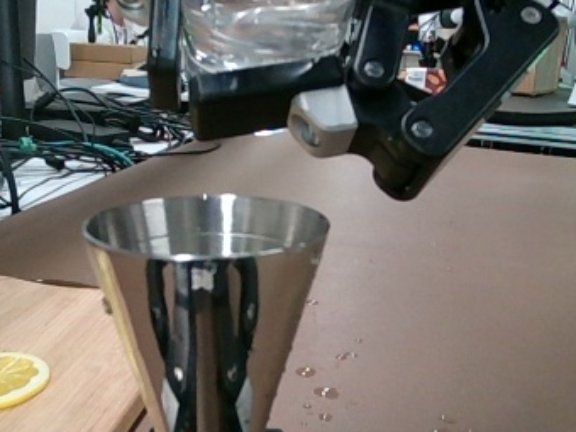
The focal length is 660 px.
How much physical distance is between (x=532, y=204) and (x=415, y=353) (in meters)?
0.565

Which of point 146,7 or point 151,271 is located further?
point 146,7

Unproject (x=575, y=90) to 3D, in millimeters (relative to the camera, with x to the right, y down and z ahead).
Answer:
(1142, -500, 2665)

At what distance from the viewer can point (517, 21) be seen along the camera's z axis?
20.1 cm

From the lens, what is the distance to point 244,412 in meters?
0.118

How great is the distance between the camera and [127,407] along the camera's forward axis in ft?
1.173

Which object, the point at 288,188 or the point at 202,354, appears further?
the point at 288,188

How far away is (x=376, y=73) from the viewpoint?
0.597ft

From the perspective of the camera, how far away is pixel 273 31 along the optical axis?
0.176 m

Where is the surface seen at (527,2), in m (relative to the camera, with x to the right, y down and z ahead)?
(0.074, -0.066, 0.205)

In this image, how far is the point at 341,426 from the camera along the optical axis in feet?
1.274

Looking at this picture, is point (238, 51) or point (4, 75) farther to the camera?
point (4, 75)

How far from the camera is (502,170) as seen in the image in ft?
3.973

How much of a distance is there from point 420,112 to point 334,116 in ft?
0.082

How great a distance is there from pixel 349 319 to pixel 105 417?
0.800ft

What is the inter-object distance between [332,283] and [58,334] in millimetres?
265

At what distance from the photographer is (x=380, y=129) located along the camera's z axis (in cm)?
18.5

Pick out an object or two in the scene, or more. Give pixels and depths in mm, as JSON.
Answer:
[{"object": "upright jigger", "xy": [204, 312], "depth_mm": 106}]
